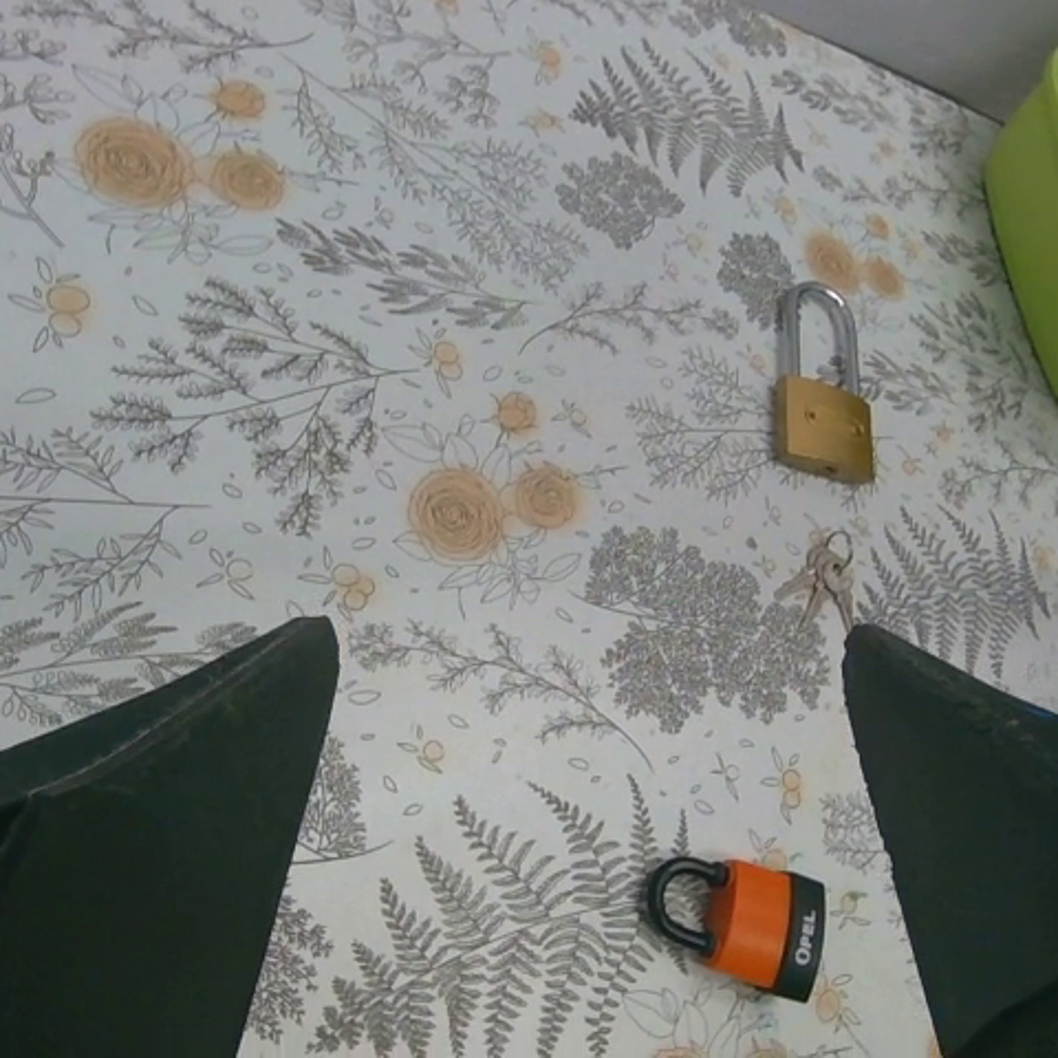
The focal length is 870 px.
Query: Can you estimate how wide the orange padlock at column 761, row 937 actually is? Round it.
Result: I'd estimate 4 centimeters.
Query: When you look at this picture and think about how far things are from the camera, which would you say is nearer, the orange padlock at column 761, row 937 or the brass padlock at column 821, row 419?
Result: Closer: the orange padlock
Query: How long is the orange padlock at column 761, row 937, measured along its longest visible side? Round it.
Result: My estimate is 7 centimeters.
